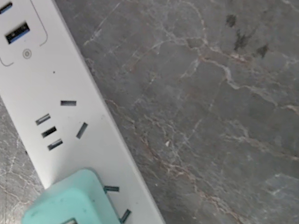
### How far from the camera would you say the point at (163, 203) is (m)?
0.162

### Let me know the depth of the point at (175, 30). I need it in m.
0.169

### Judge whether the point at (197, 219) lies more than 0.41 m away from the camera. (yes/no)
no

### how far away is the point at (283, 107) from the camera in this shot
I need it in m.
0.173

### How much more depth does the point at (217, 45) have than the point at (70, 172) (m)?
0.041

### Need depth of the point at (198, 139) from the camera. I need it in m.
0.168

